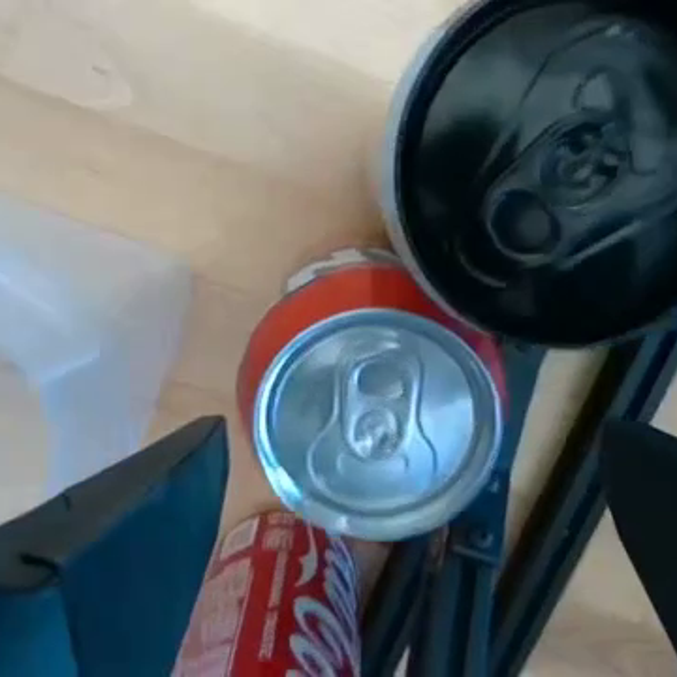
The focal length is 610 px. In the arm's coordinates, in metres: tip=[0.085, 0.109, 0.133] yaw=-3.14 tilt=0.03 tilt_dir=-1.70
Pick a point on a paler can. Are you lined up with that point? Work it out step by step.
Paler can: at (373, 375)
Where the gripper would land: (417, 386)
Offset right in the picture ≈ -0.010 m
Offset up in the picture ≈ 0.003 m
Picture right, in the arm's axes = (cos(yaw), sin(yaw)) = (cos(-3.14), sin(-3.14)) = (-1.000, -0.002)
Picture up, in the arm's axes = (-sin(yaw), cos(yaw)) = (0.002, -1.000)
Move = offset right * picture right + offset up * picture up = -0.010 * (-1.000, -0.002) + 0.003 * (0.002, -1.000) = (0.010, -0.003) m
Target = tip + move = (0.085, 0.109) + (0.010, -0.003) = (0.095, 0.106) m
Length of the move = sqrt(0.010^2 + (-0.003)^2) = 0.010 m
Lined up (within 0.02 m)? 0.010 < 0.02, so yes
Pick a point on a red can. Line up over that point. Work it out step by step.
Red can: at (271, 629)
Where the gripper would land: (417, 386)
Offset right in the picture ≈ -0.042 m
Offset up in the picture ≈ -0.105 m
Picture right, in the arm's axes = (cos(yaw), sin(yaw)) = (cos(-3.14), sin(-3.14)) = (-1.000, -0.002)
Picture up, in the arm's axes = (-sin(yaw), cos(yaw)) = (0.002, -1.000)
Move = offset right * picture right + offset up * picture up = -0.042 * (-1.000, -0.002) + (-0.105) * (0.002, -1.000) = (0.042, 0.105) m
Target = tip + move = (0.085, 0.109) + (0.042, 0.105) = (0.127, 0.214) m
Length of the move = sqrt(0.042^2 + 0.105^2) = 0.113 m
Already lined up (within 0.02 m)? 0.113 >= 0.02, so no
